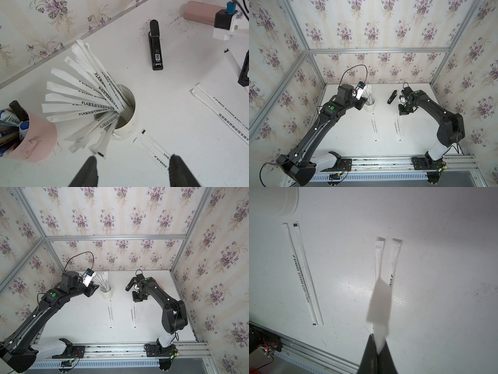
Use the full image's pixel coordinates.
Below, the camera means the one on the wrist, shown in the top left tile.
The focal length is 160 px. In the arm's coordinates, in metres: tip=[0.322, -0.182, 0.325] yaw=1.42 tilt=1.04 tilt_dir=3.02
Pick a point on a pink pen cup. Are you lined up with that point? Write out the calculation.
Pink pen cup: pixel (37, 143)
Where the gripper would land if lowered straight down: (143, 178)
Gap right in the picture ≈ -0.223 m
Gap up in the picture ≈ 0.059 m
Picture right, in the arm's axes = (cos(yaw), sin(yaw)) = (cos(1.42), sin(1.42)) = (0.150, 0.989)
Picture up, in the arm's axes = (-sin(yaw), cos(yaw)) = (-0.989, 0.150)
Move = gap right * picture right + gap up * picture up = -0.223 * (0.150, 0.989) + 0.059 * (-0.989, 0.150) = (-0.092, -0.212) m
Target = tip + move = (0.322, -0.182) + (-0.092, -0.212) = (0.230, -0.394) m
Length of the move = sqrt((-0.092)^2 + (-0.212)^2) = 0.231 m
Lined up (within 0.02 m)? 0.231 >= 0.02, so no
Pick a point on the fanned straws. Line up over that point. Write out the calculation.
Fanned straws: pixel (84, 95)
Where the gripper would land if lowered straight down: (143, 178)
Gap right in the picture ≈ -0.107 m
Gap up in the picture ≈ 0.123 m
Picture right, in the arm's axes = (cos(yaw), sin(yaw)) = (cos(1.42), sin(1.42)) = (0.150, 0.989)
Picture up, in the arm's axes = (-sin(yaw), cos(yaw)) = (-0.989, 0.150)
Move = gap right * picture right + gap up * picture up = -0.107 * (0.150, 0.989) + 0.123 * (-0.989, 0.150) = (-0.138, -0.087) m
Target = tip + move = (0.322, -0.182) + (-0.138, -0.087) = (0.184, -0.269) m
Length of the move = sqrt((-0.138)^2 + (-0.087)^2) = 0.163 m
Lined up already (within 0.02 m)? 0.163 >= 0.02, so no
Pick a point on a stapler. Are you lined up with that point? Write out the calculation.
Stapler: pixel (156, 48)
Where the gripper would land if lowered straight down: (143, 178)
Gap right in the picture ≈ 0.045 m
Gap up in the picture ≈ 0.313 m
Picture right, in the arm's axes = (cos(yaw), sin(yaw)) = (cos(1.42), sin(1.42)) = (0.150, 0.989)
Picture up, in the arm's axes = (-sin(yaw), cos(yaw)) = (-0.989, 0.150)
Move = gap right * picture right + gap up * picture up = 0.045 * (0.150, 0.989) + 0.313 * (-0.989, 0.150) = (-0.303, 0.091) m
Target = tip + move = (0.322, -0.182) + (-0.303, 0.091) = (0.019, -0.091) m
Length of the move = sqrt((-0.303)^2 + 0.091^2) = 0.316 m
Lined up (within 0.02 m)? 0.316 >= 0.02, so no
